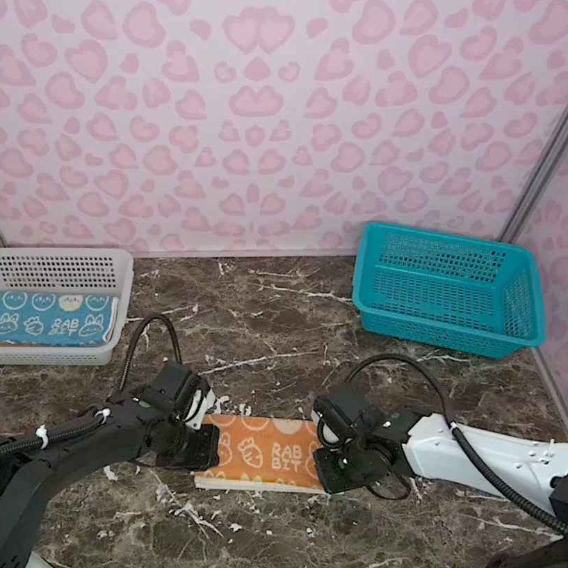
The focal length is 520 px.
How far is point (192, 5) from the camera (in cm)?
85.9
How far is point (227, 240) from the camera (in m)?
1.24
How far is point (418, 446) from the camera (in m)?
0.60
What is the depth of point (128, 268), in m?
1.07
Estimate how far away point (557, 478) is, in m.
0.47
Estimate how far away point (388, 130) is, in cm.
102.8
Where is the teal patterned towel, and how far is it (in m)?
(12, 316), 1.071 m
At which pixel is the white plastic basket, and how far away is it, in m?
(53, 304), 1.087 m
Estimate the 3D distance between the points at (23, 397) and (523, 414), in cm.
94.0
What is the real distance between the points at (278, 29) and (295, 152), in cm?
24.7
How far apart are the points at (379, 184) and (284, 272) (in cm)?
28.3
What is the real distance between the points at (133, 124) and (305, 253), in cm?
49.7
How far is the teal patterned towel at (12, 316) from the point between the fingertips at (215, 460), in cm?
51.9
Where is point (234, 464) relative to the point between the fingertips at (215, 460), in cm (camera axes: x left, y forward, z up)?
-3.2, 0.2, -0.6
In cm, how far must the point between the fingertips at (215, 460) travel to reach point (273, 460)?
10.0
